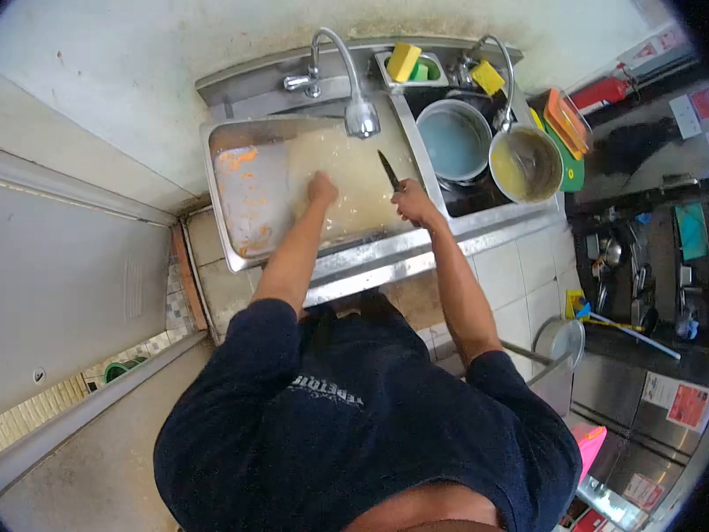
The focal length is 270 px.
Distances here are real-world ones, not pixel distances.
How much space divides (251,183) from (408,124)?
0.432 meters

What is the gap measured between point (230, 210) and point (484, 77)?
84.1cm

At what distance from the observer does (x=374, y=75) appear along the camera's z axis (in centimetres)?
61.7

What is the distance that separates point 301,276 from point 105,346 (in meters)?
1.194

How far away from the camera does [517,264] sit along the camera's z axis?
158.4 centimetres

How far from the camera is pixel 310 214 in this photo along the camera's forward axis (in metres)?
0.472

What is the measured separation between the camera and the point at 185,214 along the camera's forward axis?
1180 mm

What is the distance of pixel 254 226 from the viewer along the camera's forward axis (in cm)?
57.9

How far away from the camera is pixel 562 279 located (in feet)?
5.398

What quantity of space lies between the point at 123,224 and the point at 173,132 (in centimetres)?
54.7

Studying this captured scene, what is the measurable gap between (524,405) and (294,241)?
0.403 metres

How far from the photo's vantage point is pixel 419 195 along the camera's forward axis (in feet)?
1.573

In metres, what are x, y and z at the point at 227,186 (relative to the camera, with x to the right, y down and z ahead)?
(-0.285, -0.181, 0.553)

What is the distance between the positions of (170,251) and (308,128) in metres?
1.090

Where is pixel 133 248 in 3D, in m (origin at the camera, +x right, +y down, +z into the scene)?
(-0.961, -0.080, 0.909)

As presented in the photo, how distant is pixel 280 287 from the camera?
0.378m

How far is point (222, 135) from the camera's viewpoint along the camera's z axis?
0.495m

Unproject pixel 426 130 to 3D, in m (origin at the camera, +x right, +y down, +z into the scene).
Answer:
(0.283, -0.517, 0.936)
